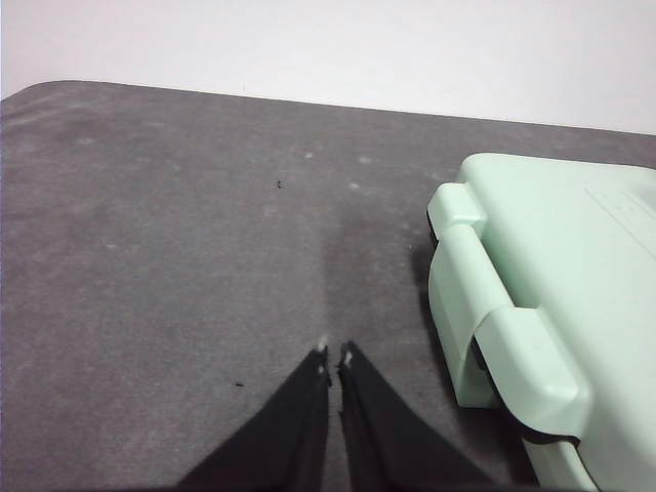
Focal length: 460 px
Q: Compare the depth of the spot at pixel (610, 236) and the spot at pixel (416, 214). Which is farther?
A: The spot at pixel (416, 214)
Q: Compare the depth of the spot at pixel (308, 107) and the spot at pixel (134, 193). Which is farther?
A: The spot at pixel (308, 107)
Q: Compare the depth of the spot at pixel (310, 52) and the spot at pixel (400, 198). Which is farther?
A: The spot at pixel (310, 52)
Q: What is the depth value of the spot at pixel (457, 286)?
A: 24.7 centimetres
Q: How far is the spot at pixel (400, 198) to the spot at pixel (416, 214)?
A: 3.3 centimetres
